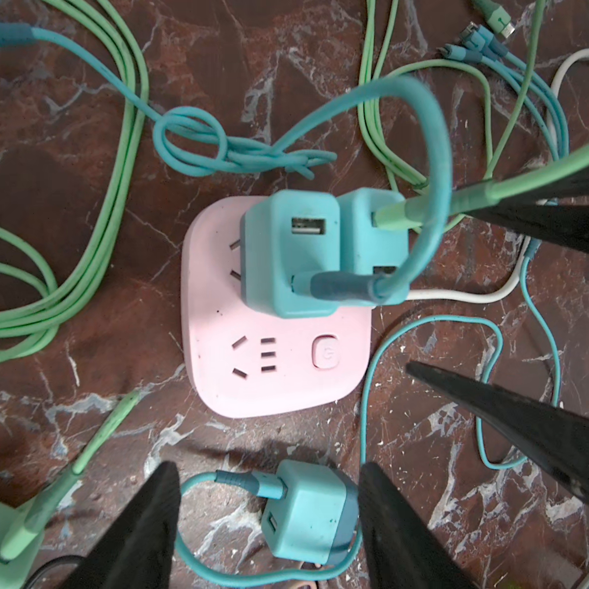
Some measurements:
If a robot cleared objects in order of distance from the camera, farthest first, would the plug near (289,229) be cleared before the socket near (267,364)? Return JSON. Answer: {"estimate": "no"}
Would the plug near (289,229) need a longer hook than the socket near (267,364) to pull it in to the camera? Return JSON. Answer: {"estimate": "no"}
